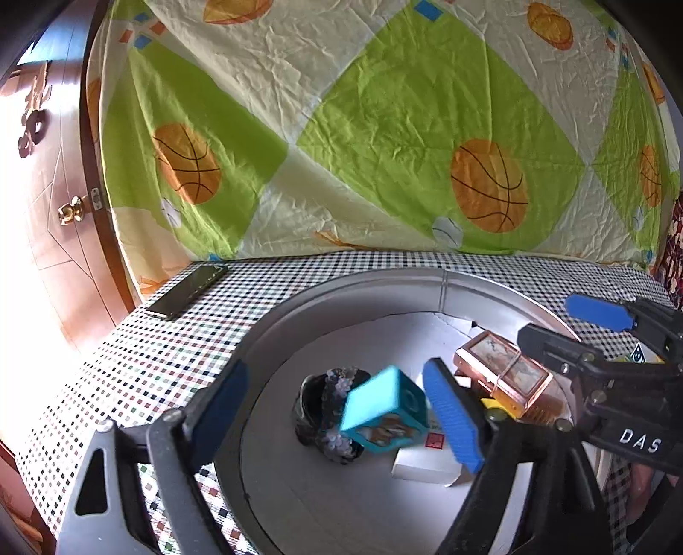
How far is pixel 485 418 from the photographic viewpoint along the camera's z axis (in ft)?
0.213

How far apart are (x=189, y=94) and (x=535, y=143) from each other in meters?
0.591

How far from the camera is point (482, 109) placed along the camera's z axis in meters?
0.274

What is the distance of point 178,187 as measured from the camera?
14.96 inches

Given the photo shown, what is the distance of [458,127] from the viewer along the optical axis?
0.980ft

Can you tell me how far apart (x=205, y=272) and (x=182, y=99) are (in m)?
0.328

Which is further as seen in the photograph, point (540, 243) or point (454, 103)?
point (540, 243)

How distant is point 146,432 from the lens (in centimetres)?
6.1

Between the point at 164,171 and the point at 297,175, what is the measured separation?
25.4 cm

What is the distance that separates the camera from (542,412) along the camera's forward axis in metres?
0.127

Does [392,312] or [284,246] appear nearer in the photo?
[392,312]

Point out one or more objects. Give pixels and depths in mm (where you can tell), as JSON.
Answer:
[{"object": "round metal tray", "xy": [342, 295], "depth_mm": 252}, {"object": "basketball-print sheet", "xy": [384, 128], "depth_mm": 320}, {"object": "teal block", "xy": [384, 411], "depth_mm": 115}, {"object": "wooden door", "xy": [43, 178]}, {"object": "dark phone", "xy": [188, 290], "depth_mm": 380}]

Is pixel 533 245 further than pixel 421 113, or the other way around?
pixel 533 245

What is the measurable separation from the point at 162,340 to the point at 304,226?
288 millimetres

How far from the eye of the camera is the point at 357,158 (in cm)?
35.6

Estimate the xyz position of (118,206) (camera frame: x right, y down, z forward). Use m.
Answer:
(-0.451, -0.180, 0.387)

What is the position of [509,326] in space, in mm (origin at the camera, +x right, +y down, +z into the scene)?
(173, 34, 214)

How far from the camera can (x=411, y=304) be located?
0.269m
